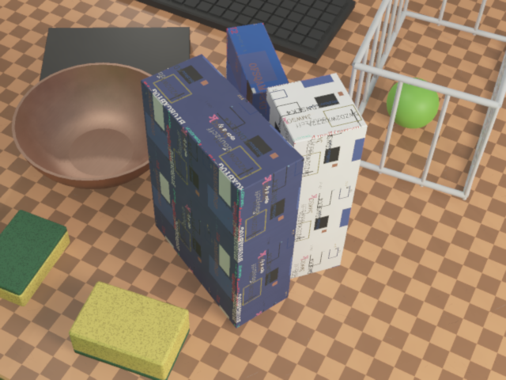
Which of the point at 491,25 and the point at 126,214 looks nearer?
the point at 126,214

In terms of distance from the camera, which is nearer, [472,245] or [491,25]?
[472,245]

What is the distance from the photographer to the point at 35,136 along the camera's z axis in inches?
35.83

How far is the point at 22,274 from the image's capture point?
79.2 cm

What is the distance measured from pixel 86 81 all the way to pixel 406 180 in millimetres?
382

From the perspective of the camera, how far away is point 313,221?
76.5 cm

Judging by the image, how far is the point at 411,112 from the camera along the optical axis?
3.058 ft

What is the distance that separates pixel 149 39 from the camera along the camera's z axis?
101.8cm

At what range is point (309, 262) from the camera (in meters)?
0.82

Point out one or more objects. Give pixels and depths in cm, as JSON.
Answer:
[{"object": "bowl", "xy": [84, 126], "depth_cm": 94.9}, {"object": "box", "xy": [327, 164], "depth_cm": 70.6}]

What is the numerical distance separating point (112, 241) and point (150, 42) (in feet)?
0.94

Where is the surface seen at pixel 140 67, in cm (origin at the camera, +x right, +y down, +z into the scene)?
(-13.5, -14.7, 98.6)

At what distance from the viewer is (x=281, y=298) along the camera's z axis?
0.81 m

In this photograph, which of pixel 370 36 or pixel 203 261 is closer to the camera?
pixel 203 261

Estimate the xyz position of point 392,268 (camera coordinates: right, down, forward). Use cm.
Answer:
(14.3, 8.1, 84.2)

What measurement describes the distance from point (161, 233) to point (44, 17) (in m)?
0.39

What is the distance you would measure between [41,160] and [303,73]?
34.2 centimetres

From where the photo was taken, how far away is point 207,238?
2.442 feet
